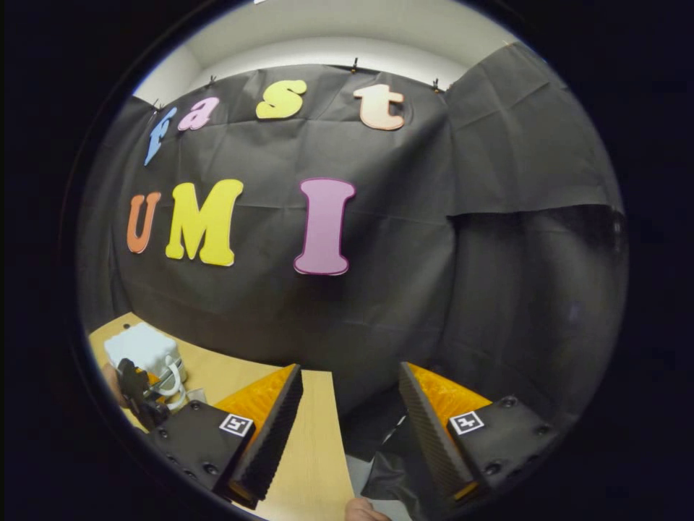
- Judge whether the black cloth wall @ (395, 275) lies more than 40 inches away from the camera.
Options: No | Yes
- No
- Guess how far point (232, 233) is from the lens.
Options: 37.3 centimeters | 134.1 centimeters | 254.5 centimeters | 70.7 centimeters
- 70.7 centimeters
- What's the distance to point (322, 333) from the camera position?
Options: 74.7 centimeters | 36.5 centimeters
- 74.7 centimeters
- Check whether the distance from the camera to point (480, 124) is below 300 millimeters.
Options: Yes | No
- No
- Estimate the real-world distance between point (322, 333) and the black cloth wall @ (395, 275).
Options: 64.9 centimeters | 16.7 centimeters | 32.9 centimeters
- 32.9 centimeters
